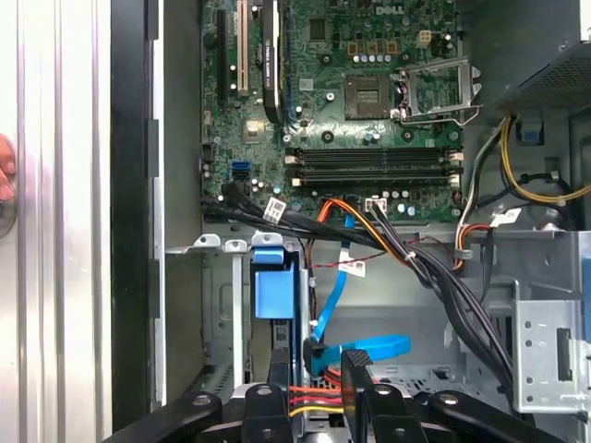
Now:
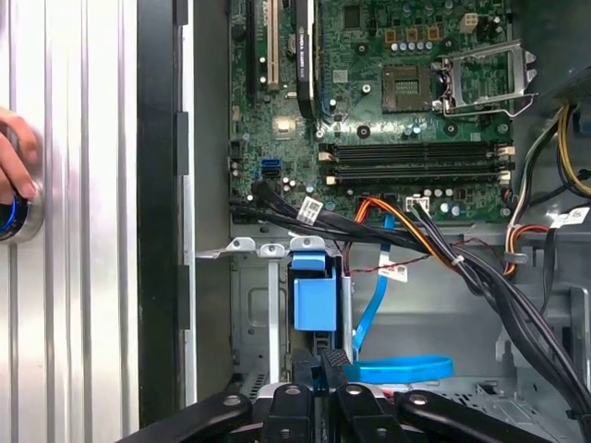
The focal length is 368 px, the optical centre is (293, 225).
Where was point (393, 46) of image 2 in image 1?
[355, 58]
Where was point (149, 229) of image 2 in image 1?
[121, 226]
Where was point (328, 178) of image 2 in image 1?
[293, 180]
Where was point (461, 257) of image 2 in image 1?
[412, 254]
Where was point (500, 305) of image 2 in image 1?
[445, 296]
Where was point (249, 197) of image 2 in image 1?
[220, 198]
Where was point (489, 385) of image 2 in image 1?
[442, 371]
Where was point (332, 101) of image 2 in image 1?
[298, 108]
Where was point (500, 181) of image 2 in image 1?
[450, 184]
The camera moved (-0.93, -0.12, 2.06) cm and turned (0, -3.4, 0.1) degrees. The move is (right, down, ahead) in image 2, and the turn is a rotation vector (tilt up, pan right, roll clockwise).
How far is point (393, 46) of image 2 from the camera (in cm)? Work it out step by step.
In image 1: (355, 58)
Lens distortion: small
With the camera's turn undone = (355, 58) rotated by (0, 3.4, -0.1) degrees = (377, 56)
Parallax in x = 377 - 393 = -16 px
Pixels from centre = 377 - 293 = 84 px
Depth = (focal length × move right - pixels from centre × move ahead) / parallax = (368 × (-0.93) - 84 × 2.06) / (-16) = (-342.24 - 173.04) / (-16) = -515.28 / (-16) = 32.2 cm
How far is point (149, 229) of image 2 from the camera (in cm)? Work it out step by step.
In image 1: (121, 226)
Lens distortion: small
With the camera's turn undone = (121, 226) rotated by (0, 3.4, -0.1) degrees = (147, 226)
Parallax in y = 226 - 229 = -3 px, too small to triangulate
Estimated depth ≈ 17.6 cm
